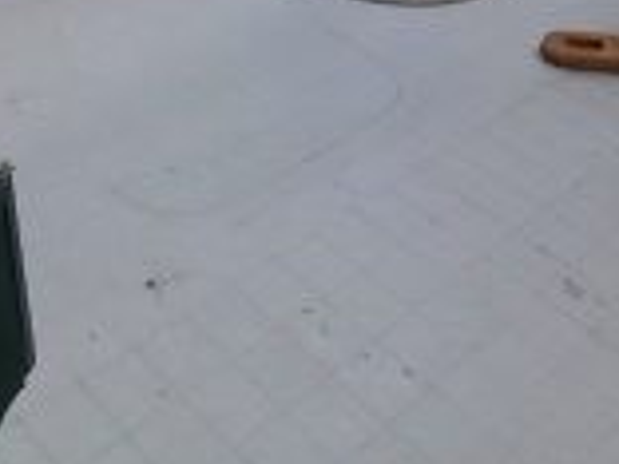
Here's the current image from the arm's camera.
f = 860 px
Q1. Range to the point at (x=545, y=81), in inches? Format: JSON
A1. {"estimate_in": 15.9}

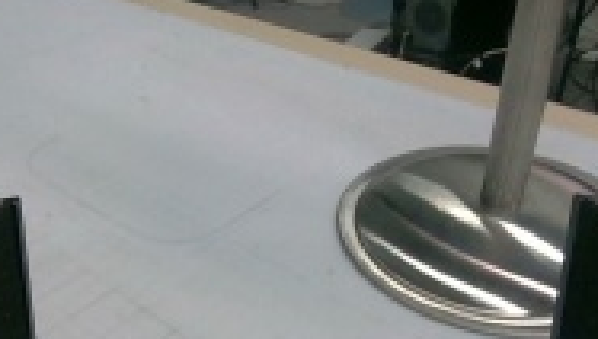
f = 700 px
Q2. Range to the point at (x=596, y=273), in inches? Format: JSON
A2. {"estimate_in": 3.7}

